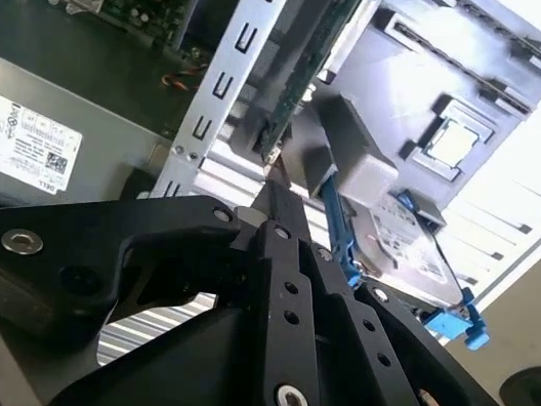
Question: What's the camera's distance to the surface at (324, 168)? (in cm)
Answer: About 34.4 cm.

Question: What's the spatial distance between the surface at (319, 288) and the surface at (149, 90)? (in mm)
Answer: Close to 188 mm.

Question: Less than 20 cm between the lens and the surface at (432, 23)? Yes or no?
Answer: no

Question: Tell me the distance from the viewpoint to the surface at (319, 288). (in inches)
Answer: Its depth is about 4.2 in.

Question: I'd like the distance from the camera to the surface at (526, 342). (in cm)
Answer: Depth: 168.0 cm.

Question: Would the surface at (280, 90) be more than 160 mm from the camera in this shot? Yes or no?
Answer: yes

